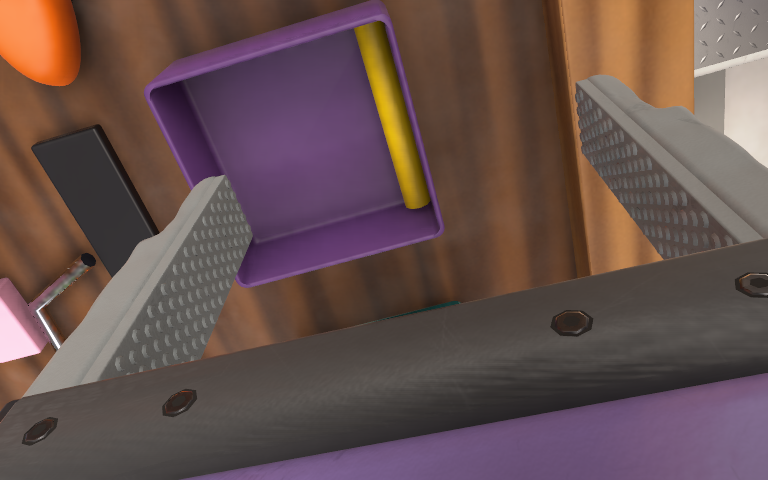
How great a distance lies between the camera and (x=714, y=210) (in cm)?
9.7

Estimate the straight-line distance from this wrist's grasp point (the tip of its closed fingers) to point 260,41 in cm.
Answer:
13.8

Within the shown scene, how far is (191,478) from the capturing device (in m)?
0.064

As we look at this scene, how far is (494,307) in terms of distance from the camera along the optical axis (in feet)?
0.243

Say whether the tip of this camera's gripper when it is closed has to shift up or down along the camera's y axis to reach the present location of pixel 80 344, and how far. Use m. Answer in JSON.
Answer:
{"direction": "down", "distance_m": 0.045}

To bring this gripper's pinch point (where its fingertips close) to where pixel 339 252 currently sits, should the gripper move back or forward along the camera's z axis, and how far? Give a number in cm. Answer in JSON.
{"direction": "forward", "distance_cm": 14.1}

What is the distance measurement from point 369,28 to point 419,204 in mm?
102

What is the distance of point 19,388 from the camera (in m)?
0.416

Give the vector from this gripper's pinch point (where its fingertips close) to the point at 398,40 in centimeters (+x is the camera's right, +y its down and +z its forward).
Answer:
(0.2, -8.3, 12.7)

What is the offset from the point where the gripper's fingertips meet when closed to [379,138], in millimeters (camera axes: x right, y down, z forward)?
(-8, -34, 149)

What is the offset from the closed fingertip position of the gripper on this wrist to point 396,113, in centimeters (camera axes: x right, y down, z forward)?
(0.1, -4.4, 12.7)

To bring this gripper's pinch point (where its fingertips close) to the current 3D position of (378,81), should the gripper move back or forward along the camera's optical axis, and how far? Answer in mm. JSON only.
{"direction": "forward", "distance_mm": 118}

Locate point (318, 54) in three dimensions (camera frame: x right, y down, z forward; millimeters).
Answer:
(-35, -99, 308)

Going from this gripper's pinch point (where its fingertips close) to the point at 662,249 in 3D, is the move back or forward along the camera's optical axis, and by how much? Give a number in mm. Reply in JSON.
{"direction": "back", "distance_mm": 58}

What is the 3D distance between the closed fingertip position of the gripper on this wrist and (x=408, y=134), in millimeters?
139

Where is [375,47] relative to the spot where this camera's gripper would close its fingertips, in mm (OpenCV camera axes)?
(-10, -73, 108)

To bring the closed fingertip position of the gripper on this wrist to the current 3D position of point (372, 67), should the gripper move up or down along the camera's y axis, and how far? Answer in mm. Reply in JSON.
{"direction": "up", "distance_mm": 65}

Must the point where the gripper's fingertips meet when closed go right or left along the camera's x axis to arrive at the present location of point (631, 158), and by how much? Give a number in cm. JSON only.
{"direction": "right", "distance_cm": 5.1}

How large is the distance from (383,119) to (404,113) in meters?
0.012
